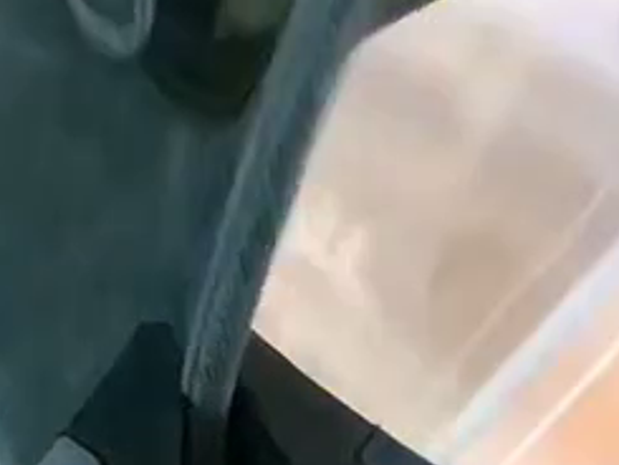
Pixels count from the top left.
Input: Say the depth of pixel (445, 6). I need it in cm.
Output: 38.1 cm
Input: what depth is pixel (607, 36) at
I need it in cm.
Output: 35.8 cm
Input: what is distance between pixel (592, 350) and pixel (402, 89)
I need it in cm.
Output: 13.3 cm
